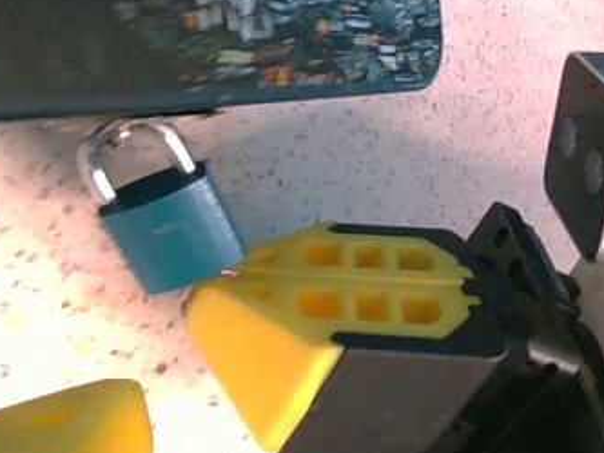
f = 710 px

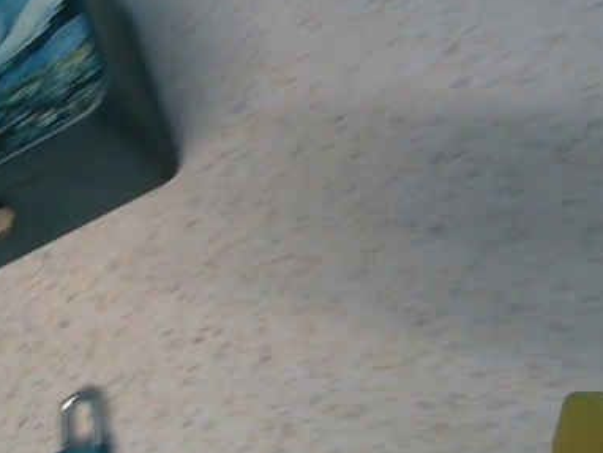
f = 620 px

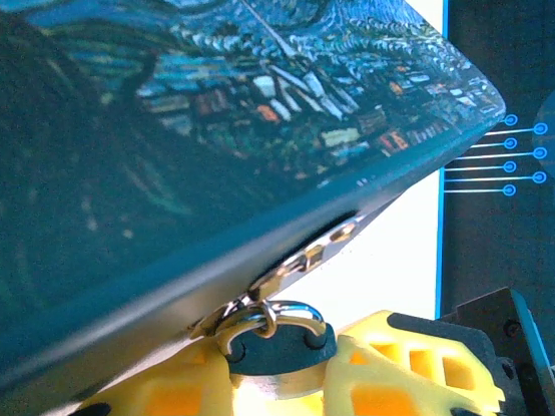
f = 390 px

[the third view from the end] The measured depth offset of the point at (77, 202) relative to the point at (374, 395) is 31 mm.
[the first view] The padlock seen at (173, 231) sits 152 mm from the camera.
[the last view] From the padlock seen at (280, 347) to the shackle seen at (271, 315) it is 10 mm.
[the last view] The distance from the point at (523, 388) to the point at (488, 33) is 675 mm.
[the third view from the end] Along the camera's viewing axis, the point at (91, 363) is 194 mm out.
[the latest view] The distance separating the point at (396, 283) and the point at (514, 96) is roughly 381 mm.
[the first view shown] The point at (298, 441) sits 166 mm from the camera.
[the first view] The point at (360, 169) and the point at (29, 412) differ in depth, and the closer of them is the point at (29, 412).
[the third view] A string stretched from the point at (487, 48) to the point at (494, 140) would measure 154 mm.
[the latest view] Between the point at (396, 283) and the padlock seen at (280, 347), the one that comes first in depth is the padlock seen at (280, 347).
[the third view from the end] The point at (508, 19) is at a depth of 391 mm.
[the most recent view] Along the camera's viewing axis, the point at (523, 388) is 127 mm out.
